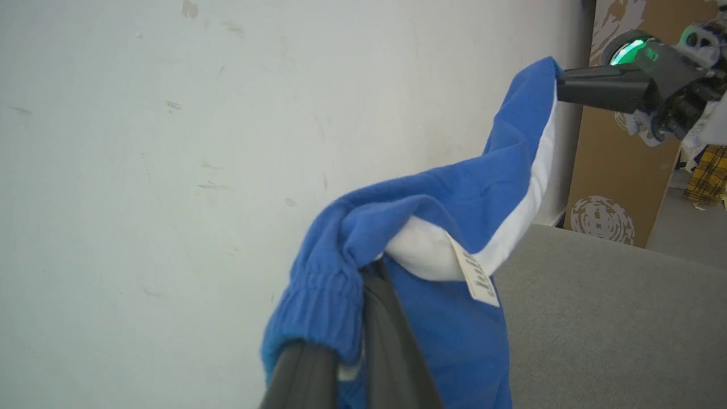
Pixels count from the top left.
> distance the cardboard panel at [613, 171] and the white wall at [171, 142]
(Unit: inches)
Around 47in
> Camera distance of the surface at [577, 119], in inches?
Around 40in
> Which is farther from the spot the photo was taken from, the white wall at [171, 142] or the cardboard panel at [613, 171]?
The cardboard panel
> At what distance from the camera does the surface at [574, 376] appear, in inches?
Around 13in
